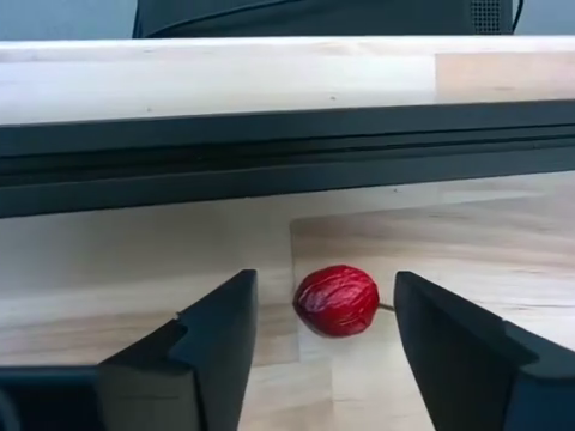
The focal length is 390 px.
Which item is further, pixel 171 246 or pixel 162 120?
pixel 171 246

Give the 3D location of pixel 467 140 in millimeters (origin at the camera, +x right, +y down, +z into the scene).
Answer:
(48, -20, 102)

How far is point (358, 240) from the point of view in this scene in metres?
0.118

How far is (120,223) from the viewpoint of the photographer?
10.6cm

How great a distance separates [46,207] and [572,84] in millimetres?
153

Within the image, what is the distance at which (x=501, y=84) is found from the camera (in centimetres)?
11.6

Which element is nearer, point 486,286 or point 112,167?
point 112,167

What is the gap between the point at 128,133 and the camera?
0.285ft

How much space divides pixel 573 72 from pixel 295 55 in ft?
0.288

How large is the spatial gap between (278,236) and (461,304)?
53 millimetres

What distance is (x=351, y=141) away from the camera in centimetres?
9.6

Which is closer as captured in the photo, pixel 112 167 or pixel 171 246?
pixel 112 167

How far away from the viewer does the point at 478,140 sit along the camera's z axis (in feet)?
0.337

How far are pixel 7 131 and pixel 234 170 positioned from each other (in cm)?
4.9

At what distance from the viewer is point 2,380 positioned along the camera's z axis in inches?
1.36

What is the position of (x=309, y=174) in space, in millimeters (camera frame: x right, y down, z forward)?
(6, -10, 97)

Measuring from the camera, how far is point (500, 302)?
0.424 ft

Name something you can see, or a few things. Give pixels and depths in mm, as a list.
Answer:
- red berry (338, 301): 104 mm
